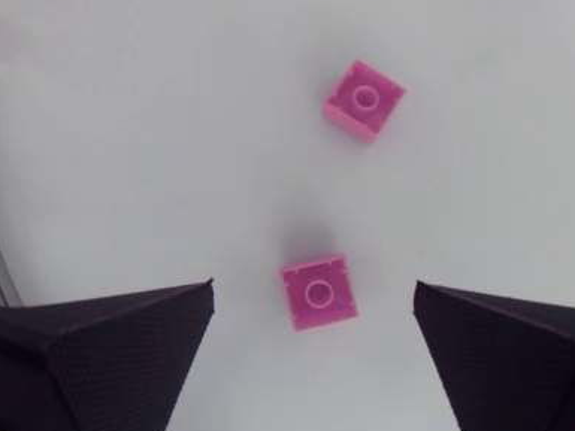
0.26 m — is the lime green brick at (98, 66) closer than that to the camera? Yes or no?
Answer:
I can't tell, because I don't see any lime green brick.
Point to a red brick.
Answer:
(318, 294)
